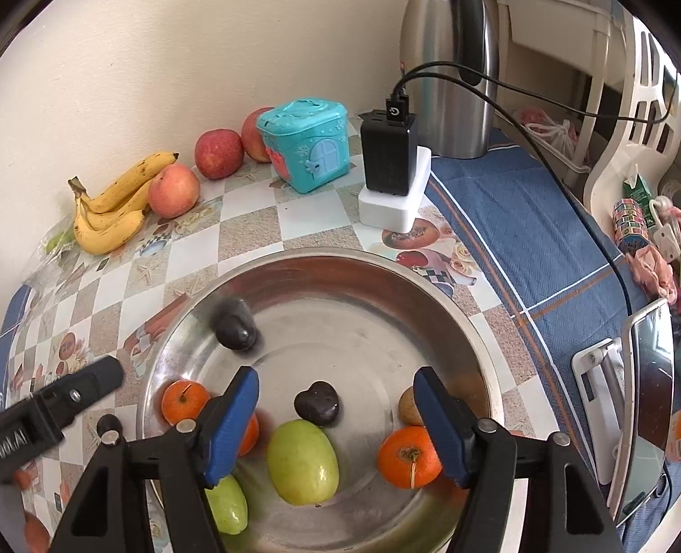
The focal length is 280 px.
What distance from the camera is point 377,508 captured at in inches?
4.73

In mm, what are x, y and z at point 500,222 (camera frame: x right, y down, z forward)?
(156, -55, 236)

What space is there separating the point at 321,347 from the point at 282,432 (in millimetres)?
71

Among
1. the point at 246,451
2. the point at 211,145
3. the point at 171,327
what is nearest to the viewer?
the point at 246,451

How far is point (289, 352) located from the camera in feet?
0.622

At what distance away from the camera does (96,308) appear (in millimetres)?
244

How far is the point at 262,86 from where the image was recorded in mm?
341

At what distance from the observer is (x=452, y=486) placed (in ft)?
0.366

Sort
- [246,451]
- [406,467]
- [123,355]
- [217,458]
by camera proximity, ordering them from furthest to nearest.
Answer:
[123,355] → [246,451] → [406,467] → [217,458]

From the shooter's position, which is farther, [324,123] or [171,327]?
[324,123]

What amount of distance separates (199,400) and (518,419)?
21.1cm

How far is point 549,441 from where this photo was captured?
0.189ft

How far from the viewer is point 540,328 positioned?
6.71 inches

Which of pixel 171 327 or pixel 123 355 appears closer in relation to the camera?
pixel 171 327

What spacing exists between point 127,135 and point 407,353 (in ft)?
1.672

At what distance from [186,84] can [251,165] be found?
18.5 cm

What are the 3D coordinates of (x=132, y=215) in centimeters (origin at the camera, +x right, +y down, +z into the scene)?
(-28.3, -9.1, 29.5)

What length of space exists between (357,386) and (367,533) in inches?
3.93

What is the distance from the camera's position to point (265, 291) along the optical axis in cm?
20.4

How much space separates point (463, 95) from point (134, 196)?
1.518ft

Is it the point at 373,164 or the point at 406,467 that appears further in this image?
the point at 373,164

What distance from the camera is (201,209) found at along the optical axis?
0.312 meters

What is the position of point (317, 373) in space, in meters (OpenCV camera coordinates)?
(-0.015, 0.065, 0.178)
